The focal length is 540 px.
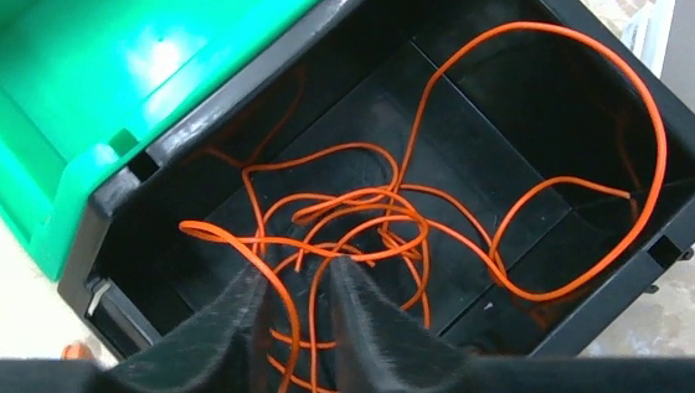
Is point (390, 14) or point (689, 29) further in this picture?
point (689, 29)

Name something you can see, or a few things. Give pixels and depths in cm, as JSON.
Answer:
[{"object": "black bin", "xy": [689, 170], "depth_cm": 15.8}]

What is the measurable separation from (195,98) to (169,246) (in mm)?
85

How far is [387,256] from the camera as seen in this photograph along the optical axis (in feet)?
0.679

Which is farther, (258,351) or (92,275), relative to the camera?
(92,275)

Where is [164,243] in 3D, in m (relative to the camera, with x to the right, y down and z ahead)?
(-0.070, 0.018, 0.201)

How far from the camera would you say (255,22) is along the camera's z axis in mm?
151

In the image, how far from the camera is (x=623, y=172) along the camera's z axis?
182 mm

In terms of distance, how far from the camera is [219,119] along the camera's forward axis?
0.482ft

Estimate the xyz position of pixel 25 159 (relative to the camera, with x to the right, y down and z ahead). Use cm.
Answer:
(-11.4, -1.3, 18.1)

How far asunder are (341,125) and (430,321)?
87 mm

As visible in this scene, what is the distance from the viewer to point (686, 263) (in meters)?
0.232

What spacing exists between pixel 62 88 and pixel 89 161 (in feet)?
0.333

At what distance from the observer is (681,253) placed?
0.149 m

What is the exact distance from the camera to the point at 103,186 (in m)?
0.141

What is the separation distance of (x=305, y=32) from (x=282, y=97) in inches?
0.94

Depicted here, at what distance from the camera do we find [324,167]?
0.223 meters

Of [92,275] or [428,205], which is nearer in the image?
[92,275]
